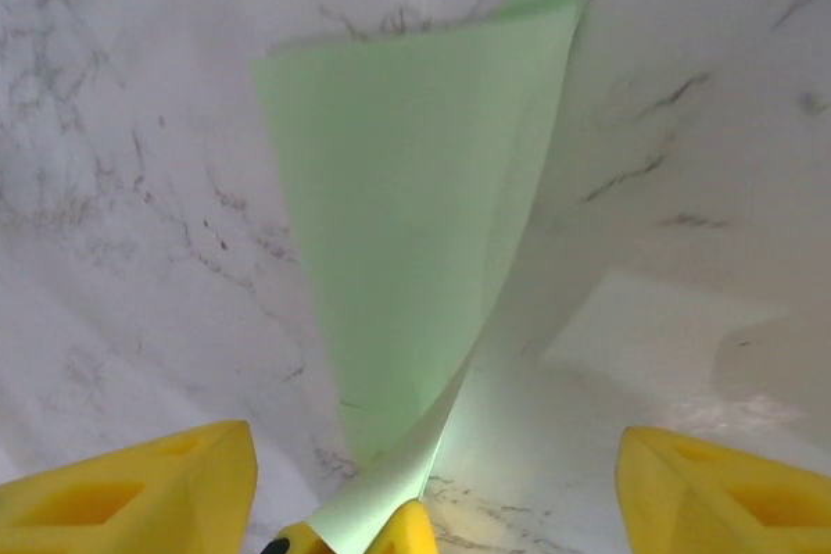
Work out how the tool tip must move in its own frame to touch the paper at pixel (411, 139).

left: 0.6 cm, up: 4.2 cm, forward: 4.7 cm

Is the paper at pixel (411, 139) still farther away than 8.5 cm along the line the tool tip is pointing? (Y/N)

N

